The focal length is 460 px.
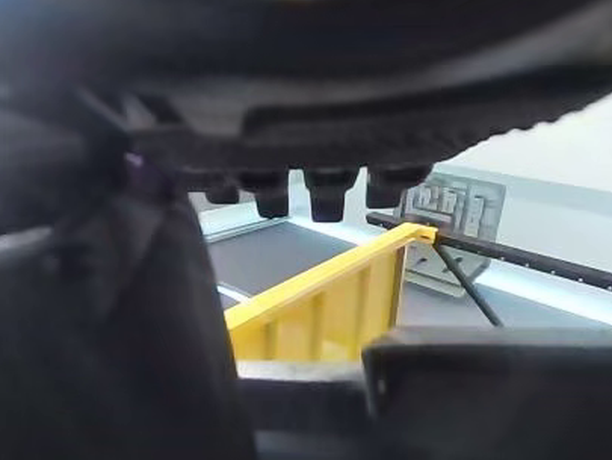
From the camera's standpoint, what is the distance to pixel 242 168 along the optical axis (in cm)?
6.9

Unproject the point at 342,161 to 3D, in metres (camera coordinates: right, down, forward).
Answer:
(0.005, -0.011, 0.072)

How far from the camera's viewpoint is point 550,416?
6.5 centimetres

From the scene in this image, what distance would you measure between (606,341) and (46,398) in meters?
0.074

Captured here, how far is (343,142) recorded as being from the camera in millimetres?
68

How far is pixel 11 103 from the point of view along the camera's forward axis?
55 millimetres

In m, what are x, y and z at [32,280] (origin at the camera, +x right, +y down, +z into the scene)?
(-0.033, 0.006, 0.052)

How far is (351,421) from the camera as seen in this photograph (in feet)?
0.245

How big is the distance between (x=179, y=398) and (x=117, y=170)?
33 mm

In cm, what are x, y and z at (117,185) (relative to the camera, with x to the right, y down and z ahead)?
(-2.5, -0.6, 5.9)

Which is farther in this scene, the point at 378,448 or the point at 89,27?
the point at 378,448

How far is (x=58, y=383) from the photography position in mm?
53

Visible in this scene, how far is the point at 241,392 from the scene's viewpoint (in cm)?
7.3

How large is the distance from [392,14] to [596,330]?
5.2 cm

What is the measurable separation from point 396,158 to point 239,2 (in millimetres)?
33

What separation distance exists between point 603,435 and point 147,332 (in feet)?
0.203

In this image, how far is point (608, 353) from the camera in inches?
2.56

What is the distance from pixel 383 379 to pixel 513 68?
4.7cm

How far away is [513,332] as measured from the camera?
71mm
